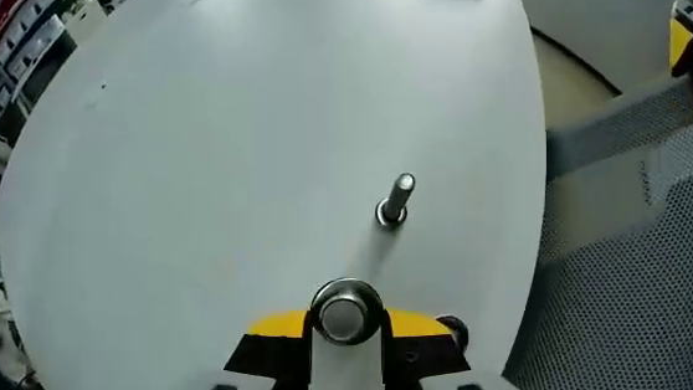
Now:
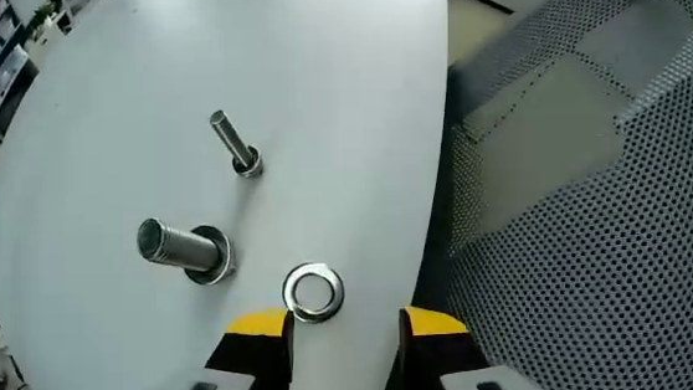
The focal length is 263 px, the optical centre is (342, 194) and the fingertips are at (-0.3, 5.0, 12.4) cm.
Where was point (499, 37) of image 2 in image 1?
[601, 117]
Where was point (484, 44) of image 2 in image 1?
[585, 117]
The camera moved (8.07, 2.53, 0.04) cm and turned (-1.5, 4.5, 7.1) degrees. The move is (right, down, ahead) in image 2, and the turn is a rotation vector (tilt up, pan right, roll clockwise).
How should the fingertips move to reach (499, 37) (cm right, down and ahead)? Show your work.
Match in image 1: (601, 117)
Lens distortion: too large to triangulate
Estimated depth ≈ 15.2 cm
Right of the camera ≈ 12.4 cm
Down from the camera ≈ -12.3 cm
Offset = (right, down, depth) - fingertips = (12.4, -12.3, 15.2) - (-0.3, 5.0, 12.4) = (12.7, -17.3, 2.8) cm
Between the fingers? no
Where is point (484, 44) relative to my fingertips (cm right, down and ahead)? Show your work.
Match in image 1: (585, 117)
Lens distortion: too large to triangulate
Estimated depth ≈ 16.7 cm
Right of the camera ≈ 11.7 cm
Down from the camera ≈ -12.4 cm
Offset = (right, down, depth) - fingertips = (11.7, -12.4, 16.7) - (-0.3, 5.0, 12.4) = (12.0, -17.4, 4.3) cm
Between the fingers? no
